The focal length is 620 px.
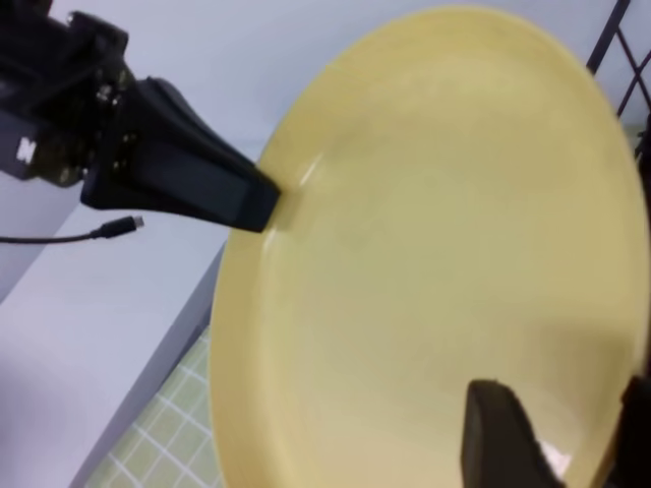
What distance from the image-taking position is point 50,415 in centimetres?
74.2

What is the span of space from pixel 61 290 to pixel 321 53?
1.747 ft

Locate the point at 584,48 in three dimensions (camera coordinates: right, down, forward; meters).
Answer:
(0.214, -0.170, 0.496)

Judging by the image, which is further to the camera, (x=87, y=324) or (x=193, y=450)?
(x=87, y=324)

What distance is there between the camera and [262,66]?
73.8cm

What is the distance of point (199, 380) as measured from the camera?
0.615m

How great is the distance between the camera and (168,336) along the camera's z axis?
70.4 centimetres

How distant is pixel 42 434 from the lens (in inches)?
28.56

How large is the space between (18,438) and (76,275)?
0.856ft

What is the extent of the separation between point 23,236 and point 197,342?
586mm

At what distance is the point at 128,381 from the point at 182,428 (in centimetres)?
13.2

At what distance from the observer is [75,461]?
65.8 centimetres

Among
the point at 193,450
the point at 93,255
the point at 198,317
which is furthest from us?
the point at 93,255

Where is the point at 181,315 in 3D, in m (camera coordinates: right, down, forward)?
(-0.154, 0.062, 0.717)

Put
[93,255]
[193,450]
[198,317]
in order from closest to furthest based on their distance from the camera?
1. [193,450]
2. [198,317]
3. [93,255]

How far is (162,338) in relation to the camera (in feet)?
2.309

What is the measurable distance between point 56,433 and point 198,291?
0.225 meters

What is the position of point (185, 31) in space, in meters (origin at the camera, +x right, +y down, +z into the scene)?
(-0.156, -0.280, 0.754)

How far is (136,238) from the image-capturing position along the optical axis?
2.900 feet

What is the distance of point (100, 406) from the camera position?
691mm

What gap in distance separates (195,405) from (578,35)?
1.520 ft

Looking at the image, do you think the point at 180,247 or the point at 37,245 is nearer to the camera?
the point at 180,247

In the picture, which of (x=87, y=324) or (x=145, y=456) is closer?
(x=145, y=456)
